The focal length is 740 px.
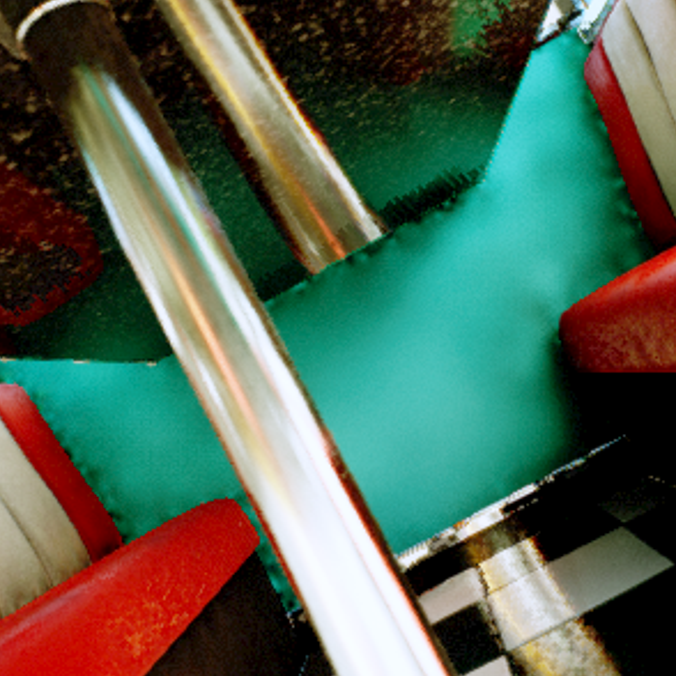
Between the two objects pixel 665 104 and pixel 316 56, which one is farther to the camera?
pixel 665 104

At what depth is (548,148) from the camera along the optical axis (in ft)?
6.40

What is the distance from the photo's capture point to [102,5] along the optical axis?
48 cm

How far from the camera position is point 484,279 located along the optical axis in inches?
76.8

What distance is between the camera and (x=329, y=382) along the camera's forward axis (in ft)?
6.50

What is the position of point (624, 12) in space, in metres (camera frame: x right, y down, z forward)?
(0.62, -0.71, 1.55)

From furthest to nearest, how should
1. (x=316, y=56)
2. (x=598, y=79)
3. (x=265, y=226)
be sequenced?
(x=598, y=79) → (x=265, y=226) → (x=316, y=56)

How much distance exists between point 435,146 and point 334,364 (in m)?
0.76

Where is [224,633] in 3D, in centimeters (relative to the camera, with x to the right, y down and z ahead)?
(-23, 59, 152)

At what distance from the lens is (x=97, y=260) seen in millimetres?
1046

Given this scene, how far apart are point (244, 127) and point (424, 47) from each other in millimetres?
256

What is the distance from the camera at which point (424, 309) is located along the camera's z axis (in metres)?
1.96

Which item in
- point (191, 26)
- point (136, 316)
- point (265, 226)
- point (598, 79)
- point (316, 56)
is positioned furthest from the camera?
point (598, 79)

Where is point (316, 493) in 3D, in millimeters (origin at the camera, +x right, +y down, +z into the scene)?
(-13, 87, 431)

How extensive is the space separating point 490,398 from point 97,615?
1172 millimetres

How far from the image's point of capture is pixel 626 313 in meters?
1.24

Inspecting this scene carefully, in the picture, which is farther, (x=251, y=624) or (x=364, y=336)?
(x=364, y=336)

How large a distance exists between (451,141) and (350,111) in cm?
47

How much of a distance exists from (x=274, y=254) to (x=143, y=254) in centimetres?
110

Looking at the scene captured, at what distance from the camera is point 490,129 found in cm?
148

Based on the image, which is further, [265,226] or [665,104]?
[665,104]

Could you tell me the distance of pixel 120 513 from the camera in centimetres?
202

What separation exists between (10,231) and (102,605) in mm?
567
